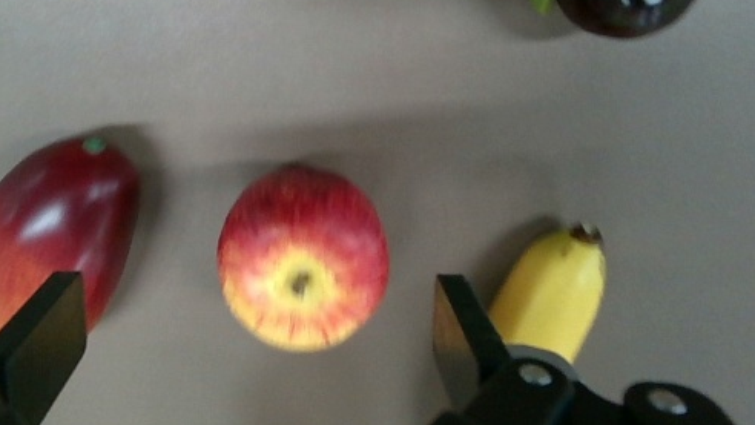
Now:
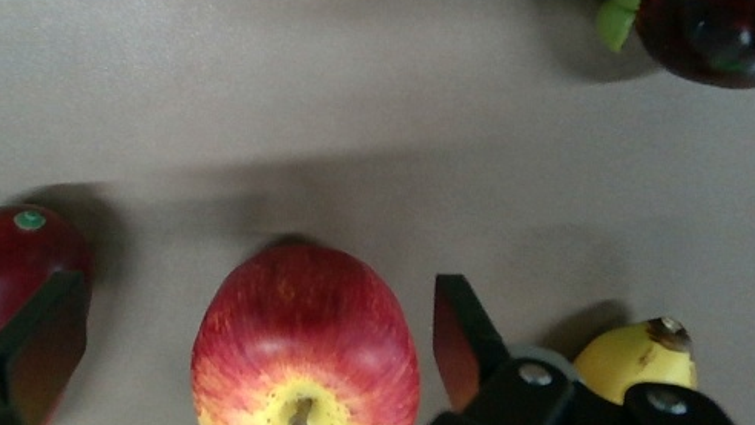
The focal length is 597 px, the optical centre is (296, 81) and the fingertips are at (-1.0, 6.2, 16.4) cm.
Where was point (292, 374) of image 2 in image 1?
[292, 251]
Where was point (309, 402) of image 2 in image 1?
[306, 277]
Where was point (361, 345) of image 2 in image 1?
[343, 230]
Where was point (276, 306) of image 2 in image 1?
[281, 203]
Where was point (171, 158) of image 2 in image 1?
[199, 103]
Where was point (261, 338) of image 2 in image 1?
[270, 226]
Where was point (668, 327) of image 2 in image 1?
[586, 231]
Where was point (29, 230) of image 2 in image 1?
[93, 153]
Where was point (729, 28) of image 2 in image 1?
out of view
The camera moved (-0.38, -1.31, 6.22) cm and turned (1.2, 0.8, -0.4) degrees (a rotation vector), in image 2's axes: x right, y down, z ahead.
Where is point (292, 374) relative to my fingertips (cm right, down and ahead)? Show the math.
Match in image 1: (292, 251)
Lens distortion: small
Corrected for the turn = (292, 251) rotated by (-1.2, -0.8, 0.4) degrees = (282, 265)
Disparity in y = 265 - 374 = -109 px
Pixels from centre = 265 - 81 = 184 px
Depth = (focal length · move down - pixels from centre · move ahead) / disparity = (597 · (-1.31) - 184 · 6.22) / (-109) = (-782.07 - 1144.48) / (-109) = -1926.55 / (-109) = 17.7 cm
Right of the camera = (x - centre x) · depth / focal length = (292 - 296) · 17.7 / 597 = -0.1 cm
Down from the camera = (y - centre y) · depth / focal length = (374 - 81) · 17.7 / 597 = 8.7 cm
Offset = (right, down, depth) - fingertips = (-0.1, 8.7, 17.7) - (-1.0, 6.2, 16.4) = (0.9, 2.5, 1.3) cm
Between the fingers? no
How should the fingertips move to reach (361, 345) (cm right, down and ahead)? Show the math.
Match in image 1: (343, 230)
Lens distortion: small
Corrected for the turn = (343, 230) rotated by (-1.2, -0.8, 0.4) degrees = (334, 243)
Disparity in y = 243 - 345 = -102 px
Pixels from centre = 243 - 81 = 162 px
Depth = (focal length · move down - pixels from centre · move ahead) / disparity = (597 · (-1.31) - 162 · 6.22) / (-102) = (-782.07 - 1007.64) / (-102) = -1789.71 / (-102) = 17.5 cm
Right of the camera = (x - centre x) · depth / focal length = (361 - 296) · 17.5 / 597 = 1.9 cm
Down from the camera = (y - centre y) · depth / focal length = (345 - 81) · 17.5 / 597 = 7.7 cm
Offset = (right, down, depth) - fingertips = (1.9, 7.7, 17.5) - (-1.0, 6.2, 16.4) = (2.9, 1.5, 1.1) cm
Between the fingers? maybe
